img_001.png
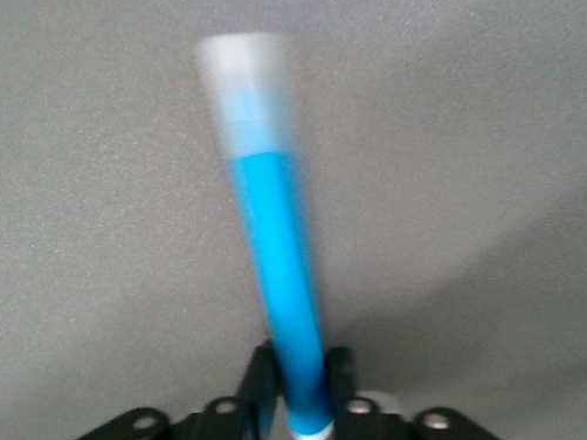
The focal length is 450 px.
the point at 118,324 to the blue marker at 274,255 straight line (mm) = 65
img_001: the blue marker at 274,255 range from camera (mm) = 140
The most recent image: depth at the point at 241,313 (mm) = 156
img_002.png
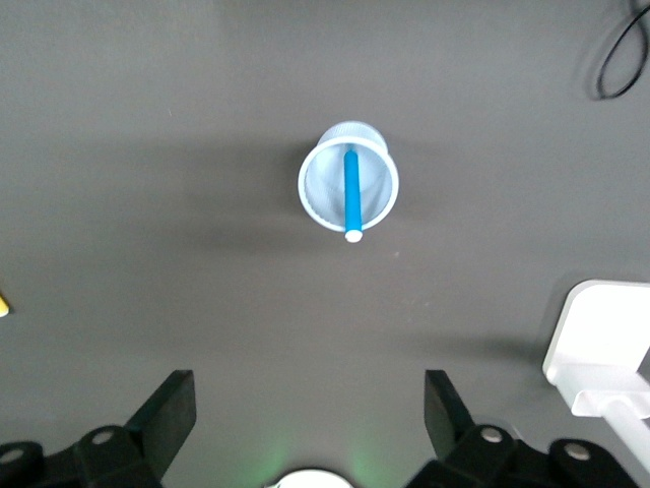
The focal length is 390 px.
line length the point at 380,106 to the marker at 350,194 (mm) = 113
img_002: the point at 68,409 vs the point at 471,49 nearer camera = point at 471,49
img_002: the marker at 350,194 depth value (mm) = 376
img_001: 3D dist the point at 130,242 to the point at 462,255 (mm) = 111
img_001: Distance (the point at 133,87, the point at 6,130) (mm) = 46
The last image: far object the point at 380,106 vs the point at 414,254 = point at 414,254
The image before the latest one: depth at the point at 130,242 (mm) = 156
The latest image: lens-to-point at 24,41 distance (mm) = 409
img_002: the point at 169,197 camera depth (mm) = 478
